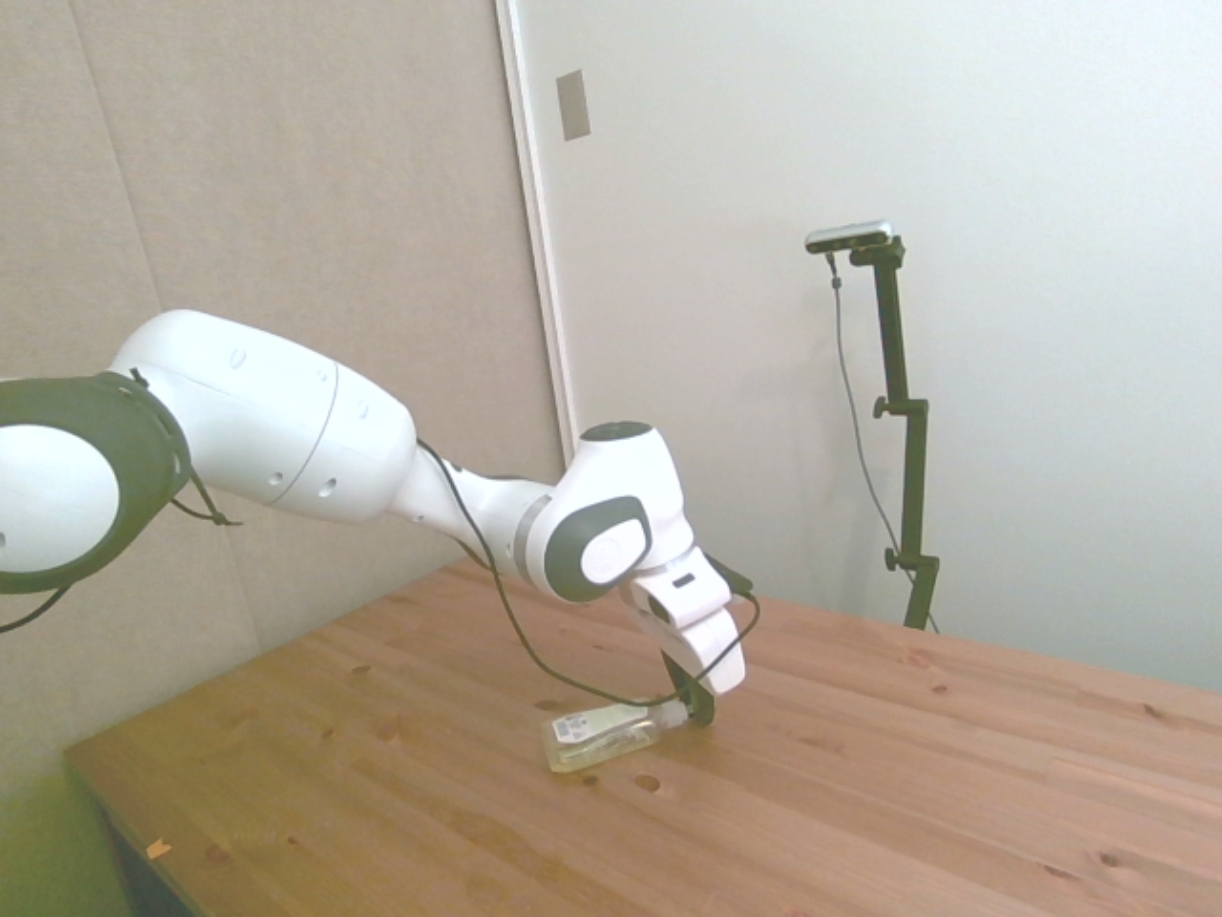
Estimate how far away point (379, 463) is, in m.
0.50
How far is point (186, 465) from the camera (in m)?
0.41
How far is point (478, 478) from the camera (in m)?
0.70
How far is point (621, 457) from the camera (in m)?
0.66
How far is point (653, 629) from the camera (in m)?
0.79
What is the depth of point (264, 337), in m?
0.47
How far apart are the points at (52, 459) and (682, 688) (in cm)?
62.2
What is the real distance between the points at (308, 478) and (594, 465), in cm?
25.5
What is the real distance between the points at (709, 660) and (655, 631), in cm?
11.3
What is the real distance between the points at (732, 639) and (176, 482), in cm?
46.9
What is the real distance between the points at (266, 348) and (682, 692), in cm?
55.3
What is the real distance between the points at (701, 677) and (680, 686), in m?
0.11
